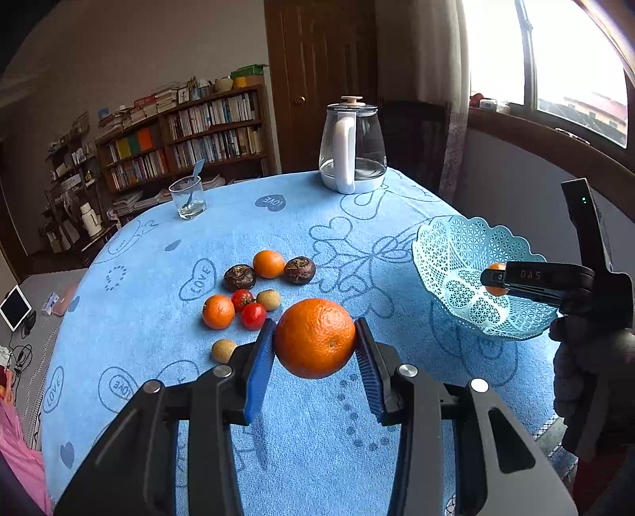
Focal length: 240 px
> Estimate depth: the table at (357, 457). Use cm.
14.5
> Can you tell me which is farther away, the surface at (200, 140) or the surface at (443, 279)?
surface at (200, 140)
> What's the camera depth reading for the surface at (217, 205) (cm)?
49.3
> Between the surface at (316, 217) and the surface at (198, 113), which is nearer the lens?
surface at (316, 217)
